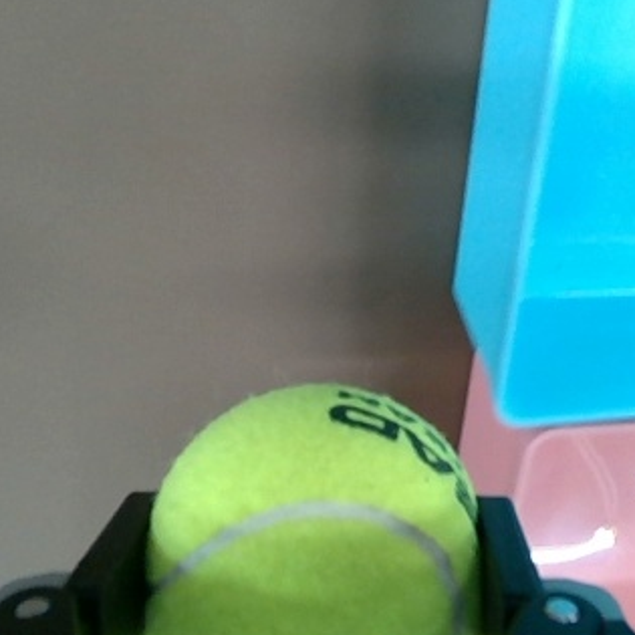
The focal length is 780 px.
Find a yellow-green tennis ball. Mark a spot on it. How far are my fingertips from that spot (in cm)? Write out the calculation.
Where the fingertips would meet: pixel (324, 533), depth ≈ 16.4 cm
Yellow-green tennis ball: pixel (315, 549), depth ≈ 12.5 cm
Ahead = object depth - fingertip depth = 12.5 - 16.4 = -3.9 cm
Right of the fingertips ≈ 0.1 cm
Down from the fingertips ≈ -1.2 cm
Total distance = √(ahead² + right² + down²) = √((-3.9)² + 0.1² + (-1.2)²) = 4.1 cm
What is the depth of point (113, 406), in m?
0.406
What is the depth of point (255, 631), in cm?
12.3
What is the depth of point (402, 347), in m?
0.427
